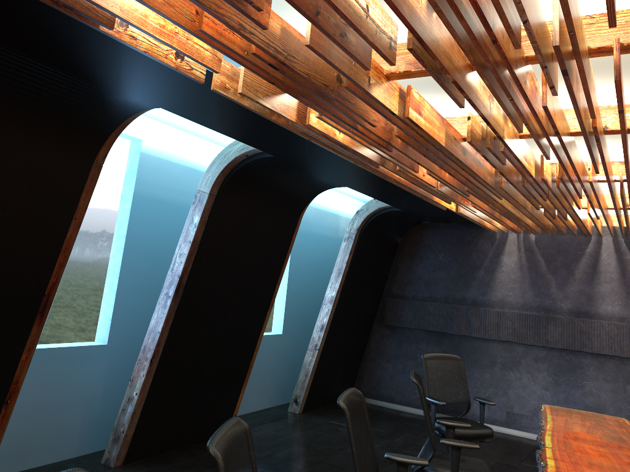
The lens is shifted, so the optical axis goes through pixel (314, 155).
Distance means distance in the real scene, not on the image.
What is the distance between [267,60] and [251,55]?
0.27ft

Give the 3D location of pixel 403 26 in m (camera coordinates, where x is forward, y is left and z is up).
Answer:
(3.49, -0.58, 0.83)

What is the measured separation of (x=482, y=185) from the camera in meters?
5.24

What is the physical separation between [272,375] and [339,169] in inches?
167

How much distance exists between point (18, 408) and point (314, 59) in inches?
171

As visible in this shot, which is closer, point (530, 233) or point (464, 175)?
point (464, 175)

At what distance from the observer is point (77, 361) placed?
5.35 meters

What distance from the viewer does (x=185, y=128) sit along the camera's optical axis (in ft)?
21.5

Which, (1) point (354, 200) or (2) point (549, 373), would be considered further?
(1) point (354, 200)

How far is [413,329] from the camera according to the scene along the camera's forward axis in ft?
29.4

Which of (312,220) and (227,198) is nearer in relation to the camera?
(227,198)

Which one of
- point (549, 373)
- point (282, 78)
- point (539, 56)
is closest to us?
point (539, 56)

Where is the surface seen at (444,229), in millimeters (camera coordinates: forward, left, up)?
(9103, -2185, -1256)

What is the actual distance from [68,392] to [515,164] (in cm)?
468

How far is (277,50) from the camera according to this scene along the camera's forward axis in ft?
8.31

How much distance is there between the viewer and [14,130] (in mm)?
3642

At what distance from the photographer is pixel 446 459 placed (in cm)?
447

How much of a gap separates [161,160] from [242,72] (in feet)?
11.9

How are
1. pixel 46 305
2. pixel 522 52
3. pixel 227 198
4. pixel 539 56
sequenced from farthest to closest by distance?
pixel 227 198 > pixel 46 305 > pixel 522 52 > pixel 539 56

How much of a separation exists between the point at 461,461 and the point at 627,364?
4236 millimetres

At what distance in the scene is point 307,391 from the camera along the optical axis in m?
7.94

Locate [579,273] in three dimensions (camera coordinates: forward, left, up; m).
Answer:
(7.93, -3.88, -1.74)

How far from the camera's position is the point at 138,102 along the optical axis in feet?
12.8
